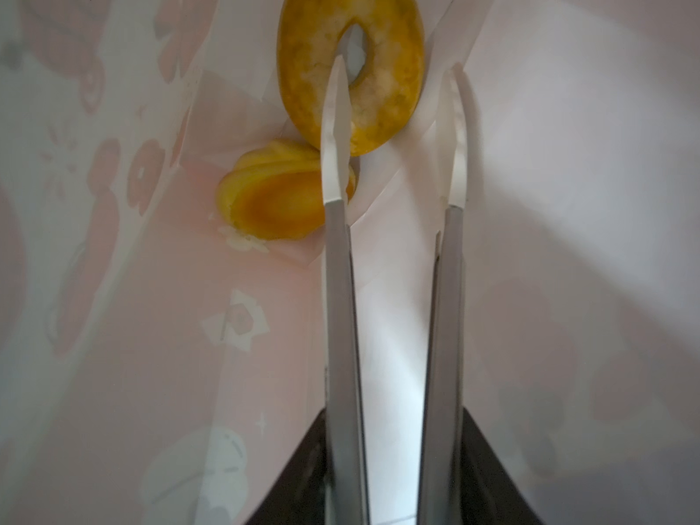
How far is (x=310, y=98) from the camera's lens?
0.165 meters

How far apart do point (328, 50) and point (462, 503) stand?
18.0 cm

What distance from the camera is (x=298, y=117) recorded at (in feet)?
0.563

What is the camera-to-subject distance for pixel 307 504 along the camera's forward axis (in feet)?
0.228

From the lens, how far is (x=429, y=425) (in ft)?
0.264

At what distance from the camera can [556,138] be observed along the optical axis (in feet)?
0.293

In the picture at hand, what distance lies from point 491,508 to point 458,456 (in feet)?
0.054

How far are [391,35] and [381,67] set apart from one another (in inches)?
0.56

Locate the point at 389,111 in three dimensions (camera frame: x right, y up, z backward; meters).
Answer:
(0.024, 0.081, -0.164)

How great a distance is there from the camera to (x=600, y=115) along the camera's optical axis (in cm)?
8.1

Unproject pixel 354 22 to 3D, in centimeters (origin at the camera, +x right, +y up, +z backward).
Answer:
(0.3, 11.3, -14.6)

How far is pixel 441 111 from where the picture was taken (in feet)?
0.460

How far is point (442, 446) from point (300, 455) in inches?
1.40

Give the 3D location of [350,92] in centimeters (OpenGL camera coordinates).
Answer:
(0.1, 8.8, -16.3)

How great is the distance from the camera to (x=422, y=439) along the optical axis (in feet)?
0.276

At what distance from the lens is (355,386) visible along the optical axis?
0.088m

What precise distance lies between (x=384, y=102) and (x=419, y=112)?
21 mm
